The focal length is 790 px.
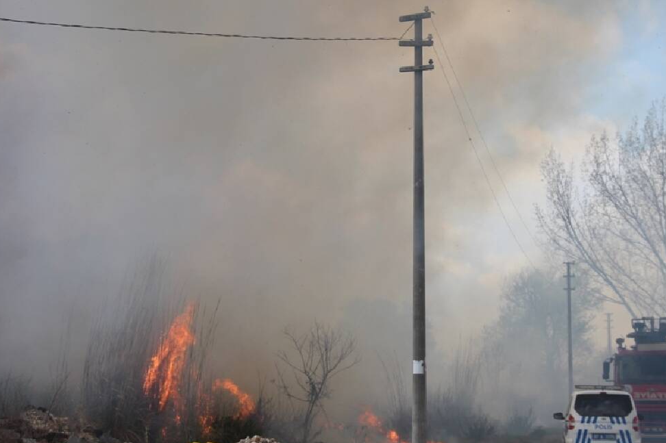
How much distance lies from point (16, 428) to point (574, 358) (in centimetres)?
4793

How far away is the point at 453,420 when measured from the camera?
85.3 ft

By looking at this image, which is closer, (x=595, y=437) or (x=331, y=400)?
(x=595, y=437)

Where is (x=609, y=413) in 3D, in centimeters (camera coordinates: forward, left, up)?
(1744, -620, -430)

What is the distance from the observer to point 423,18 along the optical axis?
52.8 feet

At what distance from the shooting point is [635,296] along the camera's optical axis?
36.9 meters

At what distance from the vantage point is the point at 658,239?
35698 mm

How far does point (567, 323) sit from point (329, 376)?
27.6 meters

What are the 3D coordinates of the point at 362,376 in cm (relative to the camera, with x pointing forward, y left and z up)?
(2768, -102, -543)

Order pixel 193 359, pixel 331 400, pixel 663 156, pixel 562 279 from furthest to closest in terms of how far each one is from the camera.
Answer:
1. pixel 562 279
2. pixel 663 156
3. pixel 331 400
4. pixel 193 359

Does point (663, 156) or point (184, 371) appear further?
point (663, 156)

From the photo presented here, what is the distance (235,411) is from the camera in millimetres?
18567

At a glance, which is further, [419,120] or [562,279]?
[562,279]

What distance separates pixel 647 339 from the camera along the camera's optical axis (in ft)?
81.6

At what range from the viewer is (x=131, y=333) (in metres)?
18.8

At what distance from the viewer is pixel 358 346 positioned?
2745 cm

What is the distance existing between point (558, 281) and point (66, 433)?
38.5 m

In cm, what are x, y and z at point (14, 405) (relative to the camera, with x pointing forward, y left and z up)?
(1690, 671, -389)

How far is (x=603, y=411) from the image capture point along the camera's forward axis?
17.5 meters

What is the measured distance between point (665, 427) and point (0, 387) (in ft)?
60.3

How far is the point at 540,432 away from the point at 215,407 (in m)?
17.2

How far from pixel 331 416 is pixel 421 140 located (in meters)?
12.4

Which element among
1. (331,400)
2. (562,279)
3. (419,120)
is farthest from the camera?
(562,279)
